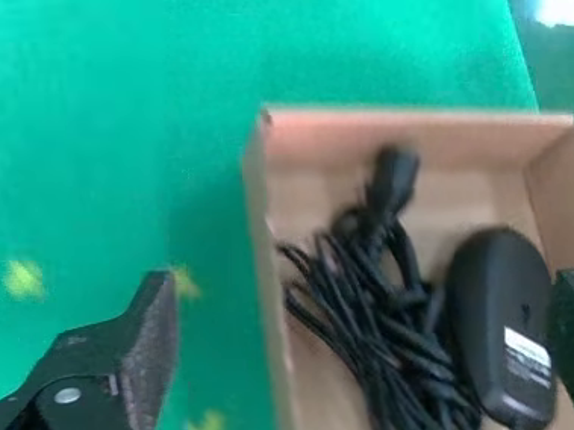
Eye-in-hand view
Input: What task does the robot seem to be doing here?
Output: Packing or unpacking electronic accessories
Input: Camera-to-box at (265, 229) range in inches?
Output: ~12.1 inches
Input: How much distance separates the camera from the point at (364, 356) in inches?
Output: ~12.3 inches
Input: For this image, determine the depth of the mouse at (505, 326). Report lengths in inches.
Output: ~12.6 inches
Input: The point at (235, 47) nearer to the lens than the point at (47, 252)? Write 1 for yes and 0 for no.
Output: 0
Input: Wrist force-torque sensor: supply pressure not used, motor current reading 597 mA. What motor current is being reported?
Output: 597 mA
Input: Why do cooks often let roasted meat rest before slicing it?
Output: Resting helps the meat hold on to its juices, so less runs out when it is cut.
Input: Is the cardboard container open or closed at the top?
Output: It is open at the top, so its contents can be seen.
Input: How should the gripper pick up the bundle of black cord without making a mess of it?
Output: Grip the whole bundle around its middle and lift slowly so that no loose loops snag or come undone.
